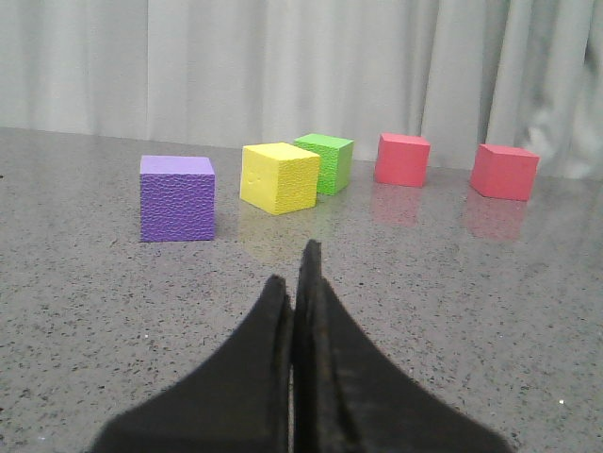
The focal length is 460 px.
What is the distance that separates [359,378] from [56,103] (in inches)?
31.27

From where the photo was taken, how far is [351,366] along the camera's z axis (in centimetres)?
7.7

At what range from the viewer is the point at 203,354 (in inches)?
10.30

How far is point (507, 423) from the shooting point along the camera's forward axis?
23.5 cm

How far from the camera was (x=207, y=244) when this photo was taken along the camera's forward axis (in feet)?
1.31

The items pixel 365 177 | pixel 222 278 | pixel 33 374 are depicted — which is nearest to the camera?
pixel 33 374

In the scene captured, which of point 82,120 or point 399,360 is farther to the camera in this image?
point 82,120

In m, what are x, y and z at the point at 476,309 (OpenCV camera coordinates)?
(0.127, 0.075, 0.339)

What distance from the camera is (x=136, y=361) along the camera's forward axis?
252mm

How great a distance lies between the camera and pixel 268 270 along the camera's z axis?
36.5 cm

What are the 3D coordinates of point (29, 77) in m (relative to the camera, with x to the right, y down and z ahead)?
(-0.423, -0.198, 0.723)

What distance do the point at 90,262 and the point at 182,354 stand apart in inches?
5.26

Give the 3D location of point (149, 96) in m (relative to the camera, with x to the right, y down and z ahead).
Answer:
(-0.241, -0.171, 0.731)

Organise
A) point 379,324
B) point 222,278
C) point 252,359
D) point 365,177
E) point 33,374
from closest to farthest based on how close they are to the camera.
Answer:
point 252,359, point 33,374, point 379,324, point 222,278, point 365,177

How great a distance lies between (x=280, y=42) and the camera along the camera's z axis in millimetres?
712

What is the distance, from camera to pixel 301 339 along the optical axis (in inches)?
4.09

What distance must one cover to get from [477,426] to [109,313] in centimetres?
27.3

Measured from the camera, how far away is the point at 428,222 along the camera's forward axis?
510 mm

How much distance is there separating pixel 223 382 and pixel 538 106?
2.698 feet

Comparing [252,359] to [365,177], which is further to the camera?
[365,177]

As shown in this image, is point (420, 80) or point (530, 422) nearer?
point (530, 422)

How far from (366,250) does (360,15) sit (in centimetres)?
43.4

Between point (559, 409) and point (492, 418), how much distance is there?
4.2 centimetres
